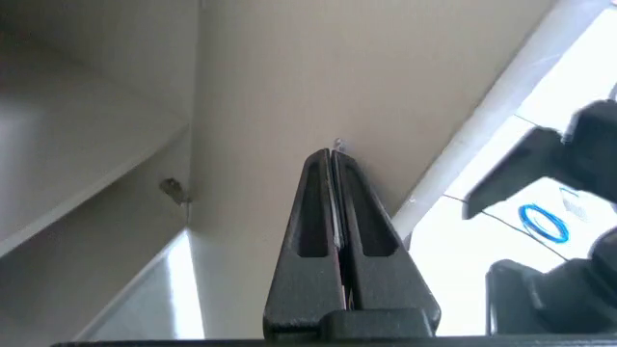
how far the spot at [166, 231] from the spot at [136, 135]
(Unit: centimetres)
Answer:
Around 23 centimetres
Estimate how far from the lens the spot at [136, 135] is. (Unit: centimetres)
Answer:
Around 44 centimetres
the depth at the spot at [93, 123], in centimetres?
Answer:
Around 43 centimetres
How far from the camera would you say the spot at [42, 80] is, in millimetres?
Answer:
Around 476 millimetres
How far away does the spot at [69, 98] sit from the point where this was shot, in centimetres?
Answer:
Around 46 centimetres
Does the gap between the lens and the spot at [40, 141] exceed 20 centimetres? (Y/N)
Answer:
Y
